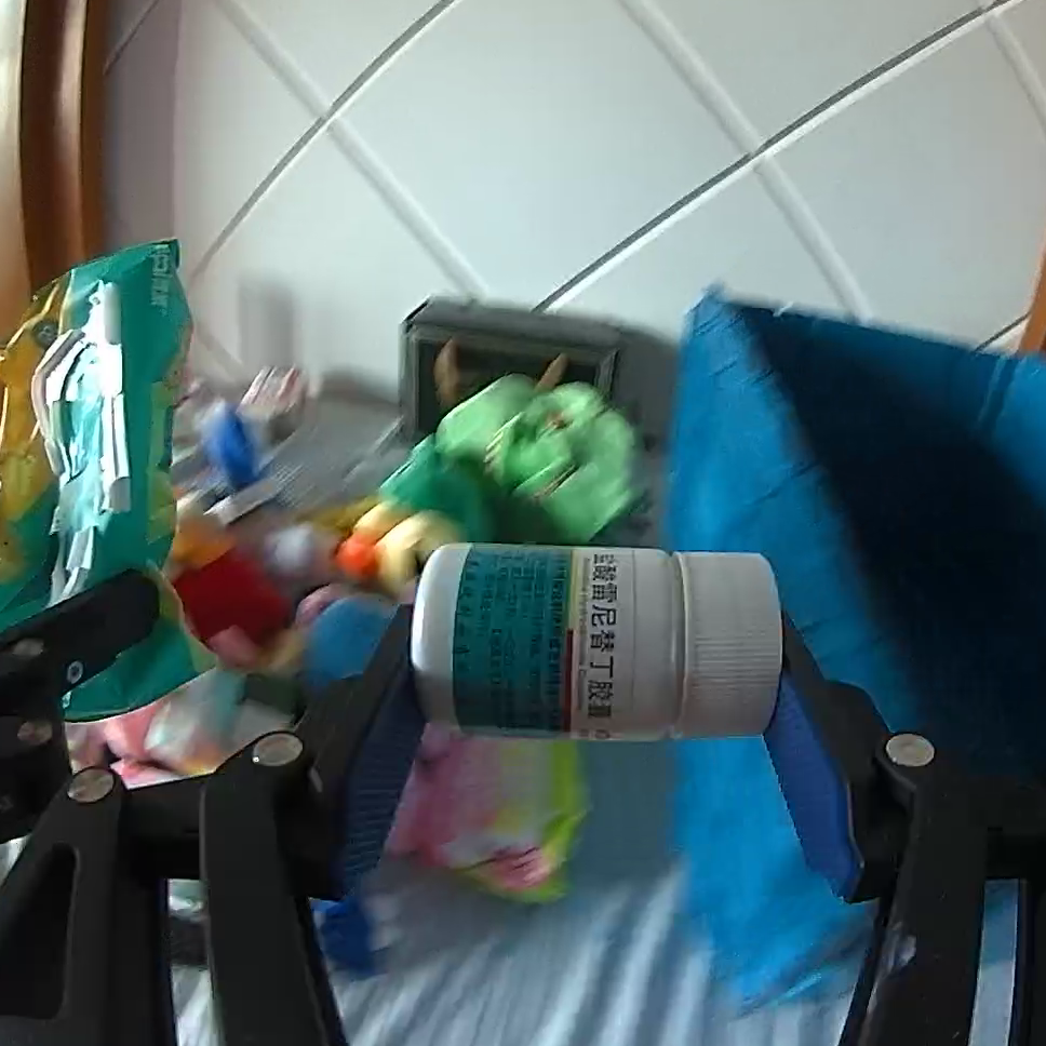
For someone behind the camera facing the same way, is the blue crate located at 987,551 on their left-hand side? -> no
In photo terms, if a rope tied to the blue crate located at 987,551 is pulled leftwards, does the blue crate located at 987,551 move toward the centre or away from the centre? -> toward the centre
